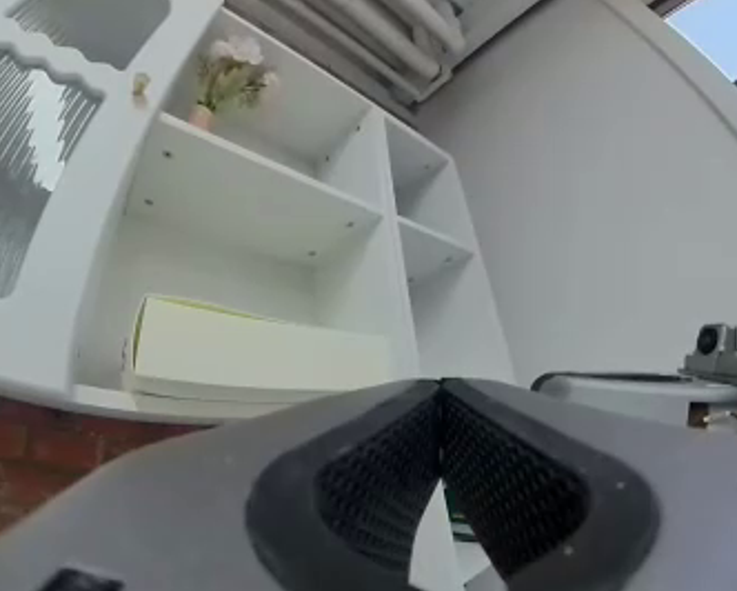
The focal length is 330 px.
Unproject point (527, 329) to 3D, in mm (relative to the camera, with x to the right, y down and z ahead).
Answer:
(493, 127, 1002)

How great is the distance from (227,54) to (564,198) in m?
1.023

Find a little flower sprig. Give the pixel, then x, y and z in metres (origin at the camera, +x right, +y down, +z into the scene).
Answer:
(227, 78), at (-0.268, -0.362, 0.506)

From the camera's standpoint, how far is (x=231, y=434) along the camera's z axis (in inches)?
3.35

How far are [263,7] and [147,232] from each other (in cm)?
108.5

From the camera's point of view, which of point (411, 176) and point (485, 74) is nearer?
point (411, 176)

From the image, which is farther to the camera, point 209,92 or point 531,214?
point 531,214

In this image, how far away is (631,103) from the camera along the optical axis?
0.752 meters

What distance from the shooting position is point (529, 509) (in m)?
0.073

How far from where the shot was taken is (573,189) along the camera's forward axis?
2.993ft

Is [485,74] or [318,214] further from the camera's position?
[485,74]

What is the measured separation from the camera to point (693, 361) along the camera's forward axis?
0.162 metres

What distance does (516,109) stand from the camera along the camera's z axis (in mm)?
1117

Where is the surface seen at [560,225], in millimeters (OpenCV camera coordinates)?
(612, -204, 942)

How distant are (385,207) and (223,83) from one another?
1.228 ft

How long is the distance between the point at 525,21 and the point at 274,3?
115.8 centimetres

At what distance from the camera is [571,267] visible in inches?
35.61

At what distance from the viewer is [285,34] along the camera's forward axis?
1.109 meters
